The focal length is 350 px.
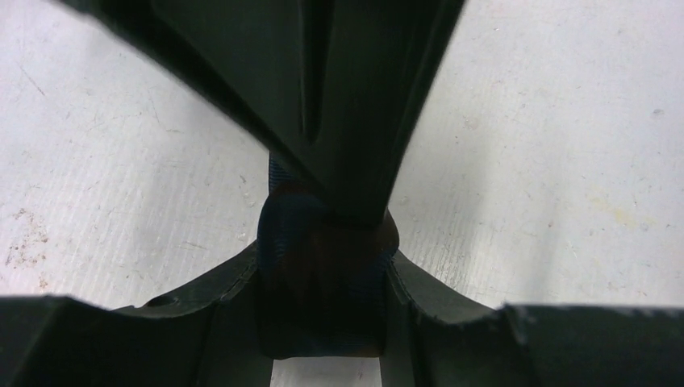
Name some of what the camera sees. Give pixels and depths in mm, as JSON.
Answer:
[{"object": "folded fabric", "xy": [323, 258], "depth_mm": 105}]

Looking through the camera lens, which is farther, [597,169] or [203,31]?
[597,169]

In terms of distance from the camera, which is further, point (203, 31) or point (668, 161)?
point (668, 161)

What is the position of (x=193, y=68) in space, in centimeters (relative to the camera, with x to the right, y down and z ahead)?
(-2.9, -2.6, 6.9)

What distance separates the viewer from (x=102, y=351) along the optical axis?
0.039 metres

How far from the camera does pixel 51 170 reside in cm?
15.8

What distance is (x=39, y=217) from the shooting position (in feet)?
0.511

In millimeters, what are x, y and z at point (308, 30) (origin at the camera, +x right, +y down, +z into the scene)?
(-6, -32, 66)

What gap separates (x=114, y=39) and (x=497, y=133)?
0.608 feet

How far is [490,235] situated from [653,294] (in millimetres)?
75

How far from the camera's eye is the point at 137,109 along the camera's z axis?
0.161 meters

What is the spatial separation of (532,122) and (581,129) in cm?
2.3

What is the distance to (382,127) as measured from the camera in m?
0.078

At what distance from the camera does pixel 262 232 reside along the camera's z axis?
0.109 metres

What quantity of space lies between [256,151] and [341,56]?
9.8 cm

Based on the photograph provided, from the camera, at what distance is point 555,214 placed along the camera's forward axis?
0.155 meters

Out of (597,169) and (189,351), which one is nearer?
(189,351)

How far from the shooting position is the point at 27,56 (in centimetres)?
16.4
